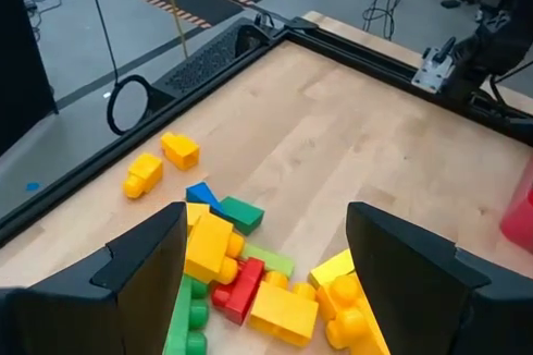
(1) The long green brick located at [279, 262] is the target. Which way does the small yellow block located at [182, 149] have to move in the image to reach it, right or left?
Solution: Right.
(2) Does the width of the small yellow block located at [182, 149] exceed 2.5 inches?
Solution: Nope.
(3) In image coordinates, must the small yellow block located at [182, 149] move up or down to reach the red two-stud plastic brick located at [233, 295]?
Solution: Down.
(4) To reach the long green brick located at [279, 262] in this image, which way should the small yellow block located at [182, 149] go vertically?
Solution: Down.
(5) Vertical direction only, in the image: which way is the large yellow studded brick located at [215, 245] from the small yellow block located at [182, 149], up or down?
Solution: Down.
